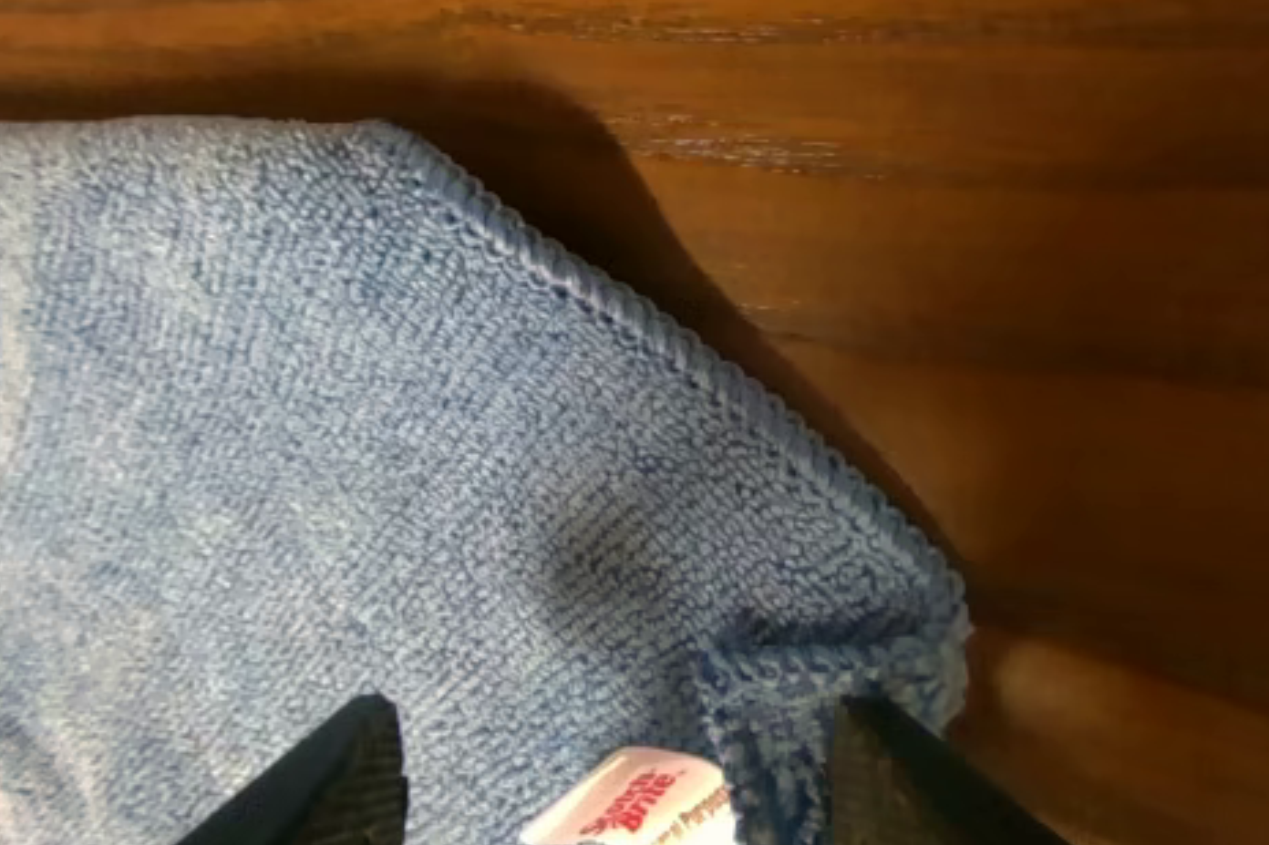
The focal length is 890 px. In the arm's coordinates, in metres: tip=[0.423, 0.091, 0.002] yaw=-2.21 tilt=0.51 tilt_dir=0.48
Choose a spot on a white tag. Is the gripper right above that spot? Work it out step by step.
White tag: at (649, 805)
Where the gripper would land: (642, 720)
Gap right in the picture ≈ 0.001 m
Gap up in the picture ≈ -0.010 m
Picture right, in the arm's axes = (cos(yaw), sin(yaw)) = (cos(-2.21), sin(-2.21)) = (-0.597, -0.803)
Picture up, in the arm's axes = (-sin(yaw), cos(yaw)) = (0.803, -0.597)
Move = gap right × picture right + gap up × picture up = 0.001 × (-0.597, -0.803) + (-0.010) × (0.803, -0.597) = (-0.009, 0.005) m
Goal = tip + move = (0.423, 0.091) + (-0.009, 0.005) = (0.414, 0.096) m
Length of the move = √((-0.009)² + 0.005²) = 0.010 m
Lined up (within 0.02 m)? 0.010 < 0.02, so yes
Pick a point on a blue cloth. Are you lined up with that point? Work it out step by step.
Blue cloth: at (228, 449)
Where the gripper would land: (642, 720)
Gap right in the picture ≈ -0.064 m
Gap up in the picture ≈ 0.026 m
Picture right, in the arm's axes = (cos(yaw), sin(yaw)) = (cos(-2.21), sin(-2.21)) = (-0.597, -0.803)
Picture up, in the arm's axes = (-sin(yaw), cos(yaw)) = (0.803, -0.597)
Move = gap right × picture right + gap up × picture up = -0.064 × (-0.597, -0.803) + 0.026 × (0.803, -0.597) = (0.059, 0.036) m
Goal = tip + move = (0.423, 0.091) + (0.059, 0.036) = (0.482, 0.127) m
Length of the move = √(0.059² + 0.036²) = 0.069 m
Lined up (within 0.02 m)? 0.069 ≥ 0.02, so no
